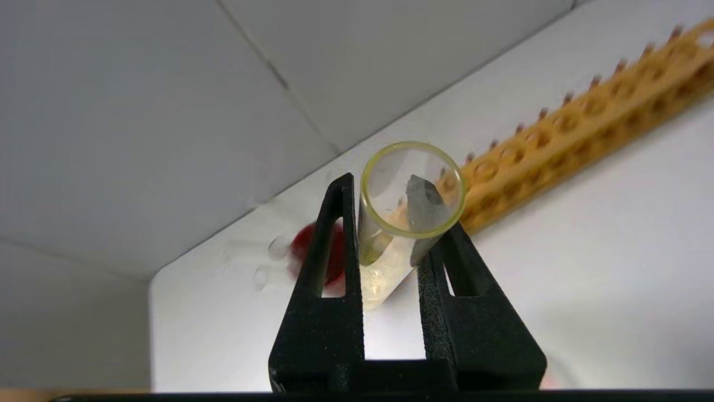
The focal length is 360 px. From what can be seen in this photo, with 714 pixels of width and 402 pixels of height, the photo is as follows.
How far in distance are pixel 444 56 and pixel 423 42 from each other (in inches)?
1.86

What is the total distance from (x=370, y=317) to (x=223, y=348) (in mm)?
219

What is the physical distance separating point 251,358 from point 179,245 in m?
0.237

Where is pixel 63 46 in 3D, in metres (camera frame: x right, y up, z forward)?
(-0.266, 0.139, 0.327)

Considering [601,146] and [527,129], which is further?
[601,146]

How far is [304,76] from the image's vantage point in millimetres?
442

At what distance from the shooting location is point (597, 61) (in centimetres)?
46.3

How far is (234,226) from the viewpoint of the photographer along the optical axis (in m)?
0.596

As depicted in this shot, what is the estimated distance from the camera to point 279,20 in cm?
38.0

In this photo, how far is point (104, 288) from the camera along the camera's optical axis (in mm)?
608

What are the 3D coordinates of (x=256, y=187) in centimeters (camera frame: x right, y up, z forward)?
(-15.0, 1.6, 55.9)

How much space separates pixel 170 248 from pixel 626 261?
24.44 inches

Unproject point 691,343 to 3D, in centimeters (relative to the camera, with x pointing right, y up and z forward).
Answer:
(29.1, -12.4, 30.7)

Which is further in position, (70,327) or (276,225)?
(70,327)

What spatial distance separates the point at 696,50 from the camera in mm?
333

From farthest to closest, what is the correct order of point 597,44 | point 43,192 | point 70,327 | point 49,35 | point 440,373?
point 70,327, point 597,44, point 43,192, point 49,35, point 440,373

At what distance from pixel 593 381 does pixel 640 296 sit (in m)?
0.091

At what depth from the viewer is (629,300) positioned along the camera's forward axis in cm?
33.7

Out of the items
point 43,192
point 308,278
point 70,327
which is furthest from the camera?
point 70,327

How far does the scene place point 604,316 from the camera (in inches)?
13.36

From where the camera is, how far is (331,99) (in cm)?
48.0

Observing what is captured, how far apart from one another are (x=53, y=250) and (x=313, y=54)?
0.459m
